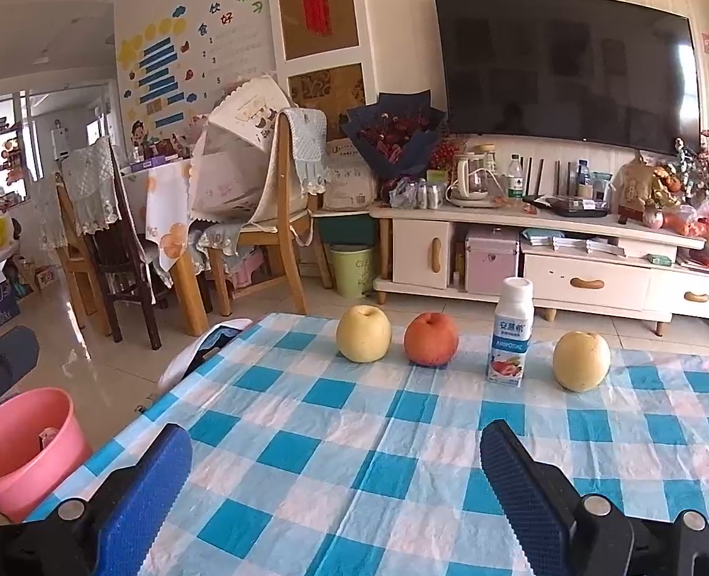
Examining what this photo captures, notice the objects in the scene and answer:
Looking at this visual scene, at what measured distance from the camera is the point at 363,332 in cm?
54.5

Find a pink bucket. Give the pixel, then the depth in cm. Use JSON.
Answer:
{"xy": [22, 447], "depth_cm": 41.5}

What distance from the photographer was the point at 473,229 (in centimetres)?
160.6

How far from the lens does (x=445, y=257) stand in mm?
1631

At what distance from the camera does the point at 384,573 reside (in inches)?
10.19

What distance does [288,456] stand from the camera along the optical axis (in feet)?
1.31

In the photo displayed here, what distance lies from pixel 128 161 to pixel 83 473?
1.63 meters

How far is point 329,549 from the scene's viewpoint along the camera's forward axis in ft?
0.94

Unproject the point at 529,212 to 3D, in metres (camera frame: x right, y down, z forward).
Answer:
(0.723, -0.324, 1.471)

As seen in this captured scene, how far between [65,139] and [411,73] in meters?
5.19

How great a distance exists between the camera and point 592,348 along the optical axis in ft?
1.39

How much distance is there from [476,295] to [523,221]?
1.221 feet

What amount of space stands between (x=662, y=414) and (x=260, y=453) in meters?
0.52

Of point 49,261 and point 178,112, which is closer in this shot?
point 178,112

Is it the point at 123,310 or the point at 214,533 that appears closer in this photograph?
the point at 214,533

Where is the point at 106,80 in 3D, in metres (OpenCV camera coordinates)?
(-3.146, -2.794, 3.716)

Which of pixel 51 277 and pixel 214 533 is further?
pixel 51 277

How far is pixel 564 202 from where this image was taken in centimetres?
145.0
